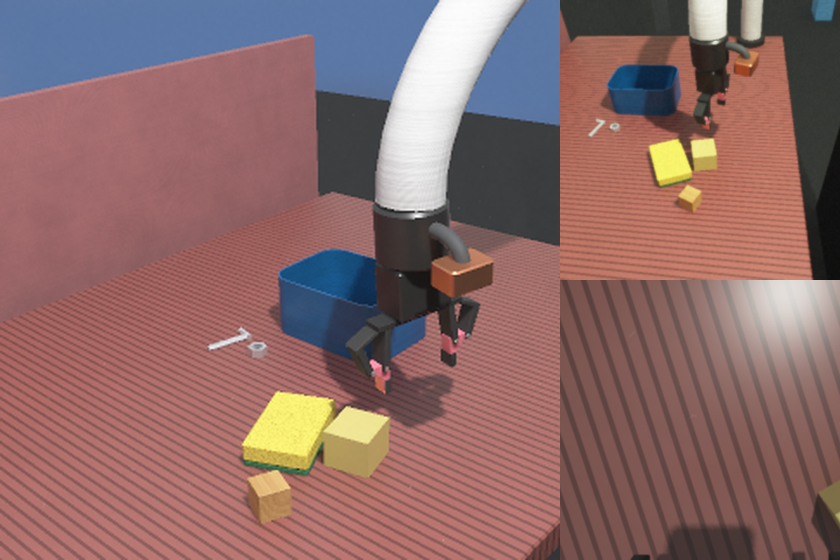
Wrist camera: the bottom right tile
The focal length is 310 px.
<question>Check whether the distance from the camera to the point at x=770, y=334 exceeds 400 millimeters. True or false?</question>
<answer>False</answer>
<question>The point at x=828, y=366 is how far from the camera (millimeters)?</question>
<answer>Close to 167 millimeters.</answer>
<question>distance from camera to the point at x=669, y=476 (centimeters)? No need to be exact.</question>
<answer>The depth is 19 centimeters.</answer>
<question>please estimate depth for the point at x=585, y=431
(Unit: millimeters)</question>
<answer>The camera is 194 millimeters from the point at x=585, y=431.</answer>
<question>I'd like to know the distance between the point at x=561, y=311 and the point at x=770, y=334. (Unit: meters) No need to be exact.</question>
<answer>That's roughly 0.12 meters.</answer>
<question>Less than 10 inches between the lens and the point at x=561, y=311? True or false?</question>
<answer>True</answer>
